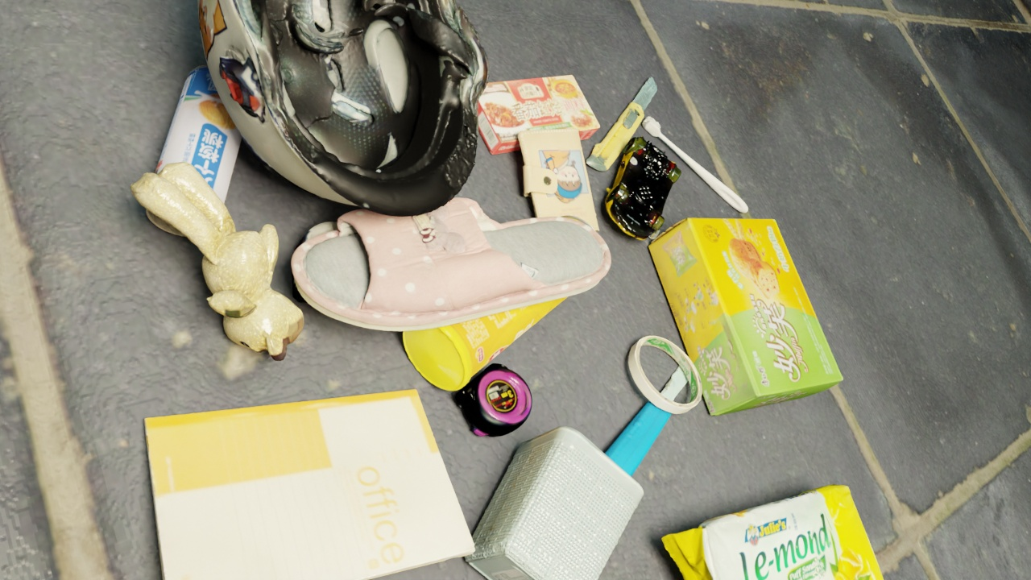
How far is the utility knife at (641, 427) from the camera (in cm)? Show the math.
Edge pixels: (687, 378), (616, 464)
Physical size across the view ≈ 10.9 cm
Size in the image = √((687 - 616)² + (464 - 378)²) = 112 px
Focal length ≈ 740 px
Distance = focal length × physical size / size in the image = 740 × 10.9 / 112 = 72.0 cm
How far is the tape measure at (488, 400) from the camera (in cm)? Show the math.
Edge pixels: (467, 423), (525, 381)
Physical size across the view ≈ 6.1 cm
Size in the image = √((525 - 467)² + (423 - 381)²) = 72 px
Distance = focal length × physical size / size in the image = 740 × 6.1 / 72 = 62.7 cm
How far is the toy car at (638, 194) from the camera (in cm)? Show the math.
Edge pixels: (659, 148), (625, 234)
Physical size across the view ≈ 10.6 cm
Size in the image = √((659 - 625)² + (234 - 148)²) = 92 px
Distance = focal length × physical size / size in the image = 740 × 10.6 / 92 = 85.3 cm
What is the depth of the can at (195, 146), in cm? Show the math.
Edge pixels: (206, 67), (154, 224)
Physical size across the view ≈ 13.1 cm
Size in the image = √((206 - 154)² + (224 - 67)²) = 165 px
Distance = focal length × physical size / size in the image = 740 × 13.1 / 165 = 58.8 cm
